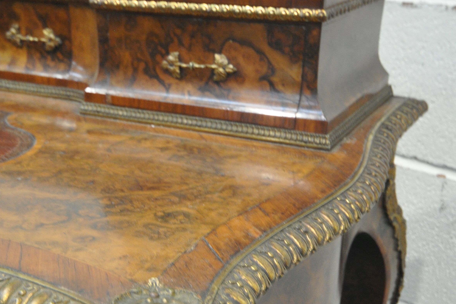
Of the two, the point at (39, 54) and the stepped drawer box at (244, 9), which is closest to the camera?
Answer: The stepped drawer box at (244, 9)
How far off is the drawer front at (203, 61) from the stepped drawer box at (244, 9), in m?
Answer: 0.09 m
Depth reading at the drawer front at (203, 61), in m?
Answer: 1.19 m
